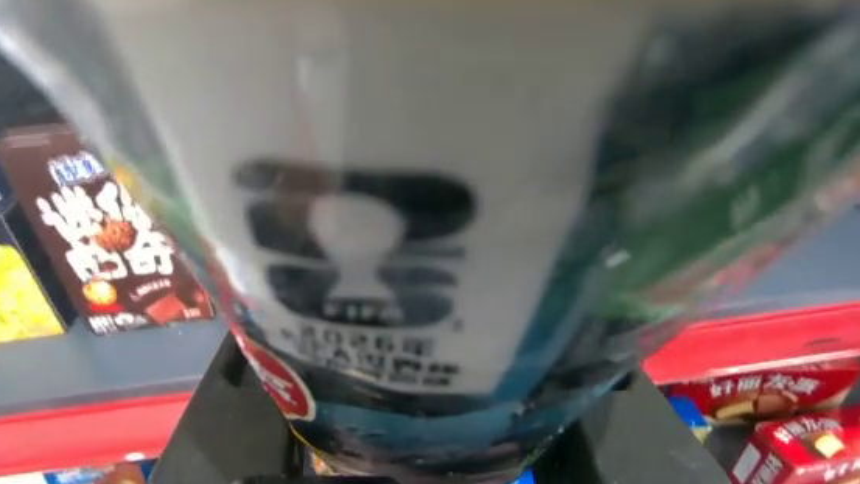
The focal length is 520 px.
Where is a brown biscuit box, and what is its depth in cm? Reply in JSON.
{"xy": [122, 266], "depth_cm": 33.3}
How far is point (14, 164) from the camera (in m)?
0.29
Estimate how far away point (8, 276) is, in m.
0.33
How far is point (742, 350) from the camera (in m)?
0.36
